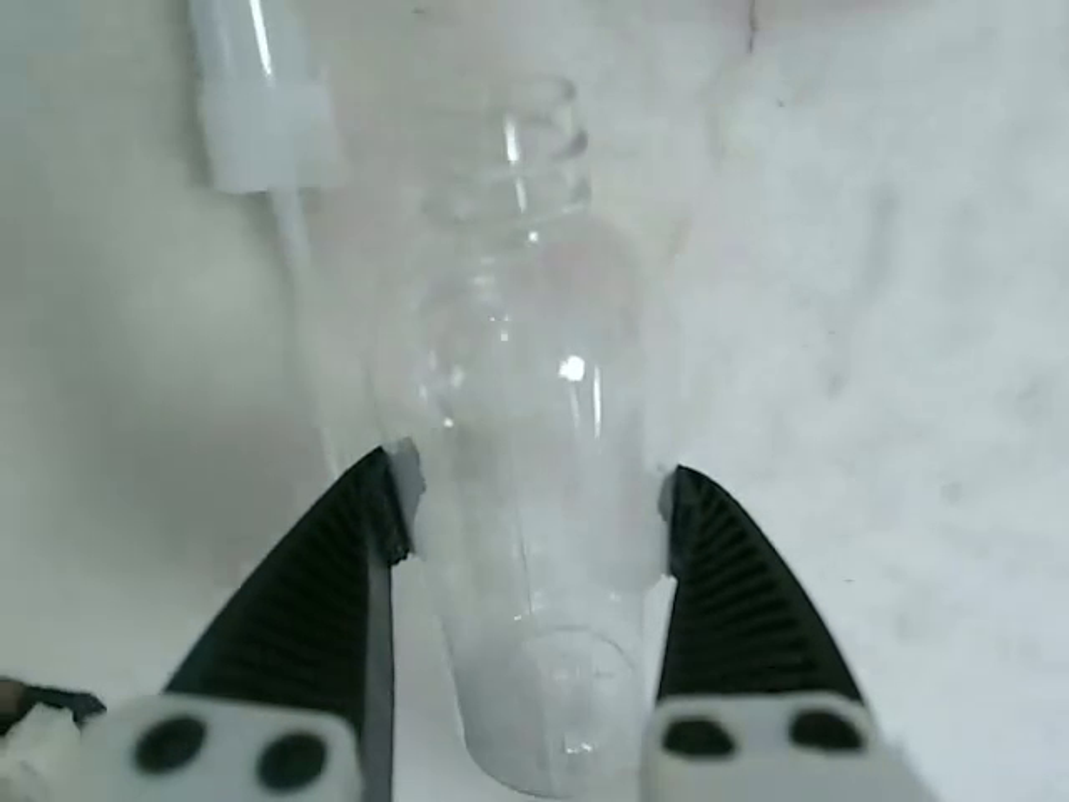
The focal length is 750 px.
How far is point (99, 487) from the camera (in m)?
0.188
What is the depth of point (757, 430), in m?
0.173
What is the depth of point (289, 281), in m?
0.162
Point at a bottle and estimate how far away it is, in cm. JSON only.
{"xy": [506, 371], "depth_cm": 16.2}
